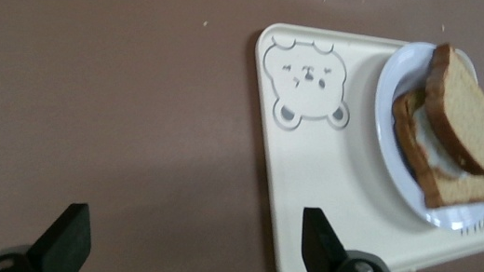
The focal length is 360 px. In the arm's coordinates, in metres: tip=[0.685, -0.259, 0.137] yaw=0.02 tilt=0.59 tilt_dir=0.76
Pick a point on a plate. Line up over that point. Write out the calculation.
Plate: pixel (404, 73)
Going straight down, the gripper lands at: (129, 217)
Offset right in the picture ≈ 0.320 m
Offset up in the picture ≈ 0.155 m
Picture right, in the arm's axes = (cos(yaw), sin(yaw)) = (cos(0.02), sin(0.02)) = (1.000, 0.020)
Picture up, in the arm's axes = (-sin(yaw), cos(yaw)) = (-0.020, 1.000)
Move = offset right × picture right + offset up × picture up = 0.320 × (1.000, 0.020) + 0.155 × (-0.020, 1.000) = (0.317, 0.161) m
New position = tip + move = (0.685, -0.259) + (0.317, 0.161) = (1.002, -0.098) m
Distance to move = √(0.317² + 0.161²) = 0.356 m
Already lined up (within 0.02 m)? 0.356 ≥ 0.02, so no
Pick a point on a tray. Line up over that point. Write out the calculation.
Tray: pixel (325, 163)
Going straight down, the gripper lands at: (129, 217)
Offset right in the picture ≈ 0.204 m
Offset up in the picture ≈ 0.046 m
Picture right, in the arm's axes = (cos(yaw), sin(yaw)) = (cos(0.02), sin(0.02)) = (1.000, 0.020)
Picture up, in the arm's axes = (-sin(yaw), cos(yaw)) = (-0.020, 1.000)
Move = offset right × picture right + offset up × picture up = 0.204 × (1.000, 0.020) + 0.046 × (-0.020, 1.000) = (0.203, 0.050) m
New position = tip + move = (0.685, -0.259) + (0.203, 0.050) = (0.888, -0.209) m
Distance to move = √(0.203² + 0.050²) = 0.209 m
Already lined up (within 0.02 m)? 0.209 ≥ 0.02, so no
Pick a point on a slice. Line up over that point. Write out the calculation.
Slice: pixel (462, 115)
Going straight down, the gripper lands at: (129, 217)
Offset right in the picture ≈ 0.359 m
Offset up in the picture ≈ 0.098 m
Picture right, in the arm's axes = (cos(yaw), sin(yaw)) = (cos(0.02), sin(0.02)) = (1.000, 0.020)
Picture up, in the arm's axes = (-sin(yaw), cos(yaw)) = (-0.020, 1.000)
Move = offset right × picture right + offset up × picture up = 0.359 × (1.000, 0.020) + 0.098 × (-0.020, 1.000) = (0.357, 0.105) m
New position = tip + move = (0.685, -0.259) + (0.357, 0.105) = (1.042, -0.154) m
Distance to move = √(0.357² + 0.105²) = 0.372 m
Already lined up (within 0.02 m)? 0.372 ≥ 0.02, so no
